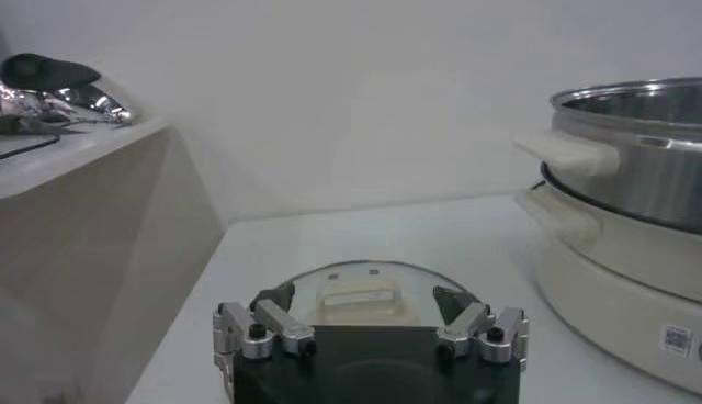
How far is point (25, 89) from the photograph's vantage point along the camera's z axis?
0.52m

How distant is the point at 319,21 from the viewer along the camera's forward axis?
56.8 cm

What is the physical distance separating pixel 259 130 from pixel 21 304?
0.65 meters

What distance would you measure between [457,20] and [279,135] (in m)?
0.35

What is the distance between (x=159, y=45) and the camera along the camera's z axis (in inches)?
22.65

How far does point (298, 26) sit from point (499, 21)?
0.32 metres

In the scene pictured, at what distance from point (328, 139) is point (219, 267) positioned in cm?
27.8

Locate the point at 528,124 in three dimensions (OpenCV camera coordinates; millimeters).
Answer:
(310, -139, 635)

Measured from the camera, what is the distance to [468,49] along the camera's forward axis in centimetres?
58.7

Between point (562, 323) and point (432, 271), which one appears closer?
point (562, 323)

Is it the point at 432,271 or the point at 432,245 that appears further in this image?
the point at 432,245

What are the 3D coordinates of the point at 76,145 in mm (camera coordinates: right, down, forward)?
(-347, -73, 448)

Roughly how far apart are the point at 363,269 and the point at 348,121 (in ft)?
0.88

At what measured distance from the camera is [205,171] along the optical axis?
2.154 feet

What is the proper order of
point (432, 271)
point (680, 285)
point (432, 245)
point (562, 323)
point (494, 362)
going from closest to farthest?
point (494, 362) → point (680, 285) → point (562, 323) → point (432, 271) → point (432, 245)

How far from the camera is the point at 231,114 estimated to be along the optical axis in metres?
0.62

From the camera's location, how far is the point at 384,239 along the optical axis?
0.57m

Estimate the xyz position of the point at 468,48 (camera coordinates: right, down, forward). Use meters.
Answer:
(0.190, -0.252, 0.586)

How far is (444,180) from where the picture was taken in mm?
670

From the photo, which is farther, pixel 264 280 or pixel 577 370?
pixel 264 280

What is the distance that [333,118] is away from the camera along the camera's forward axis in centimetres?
62.4

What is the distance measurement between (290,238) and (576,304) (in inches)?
16.20

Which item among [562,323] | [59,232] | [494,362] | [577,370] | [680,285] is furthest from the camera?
[59,232]
